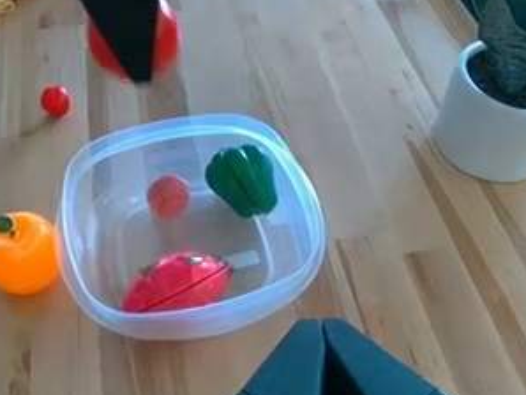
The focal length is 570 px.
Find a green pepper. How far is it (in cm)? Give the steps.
Pixel: (239, 170)
Edges: (219, 153), (273, 206)
Size in the image = sqrt((273 - 219)^2 + (206 - 153)^2) = 76 px
Physical size ≈ 5.6 cm
Depth = focal length * physical size / size in the image = 570 * 5.6 / 76 = 42.0 cm
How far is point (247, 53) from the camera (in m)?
0.561
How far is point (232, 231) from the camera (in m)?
0.438
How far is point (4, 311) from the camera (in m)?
0.390
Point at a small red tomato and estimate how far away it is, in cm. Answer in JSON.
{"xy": [55, 94], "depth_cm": 49.1}
